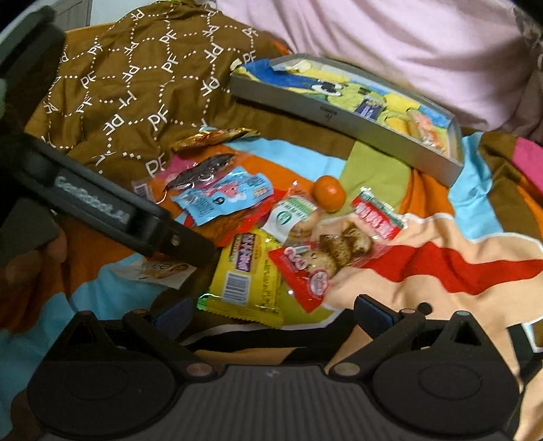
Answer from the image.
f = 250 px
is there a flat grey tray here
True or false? True
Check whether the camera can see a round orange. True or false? True
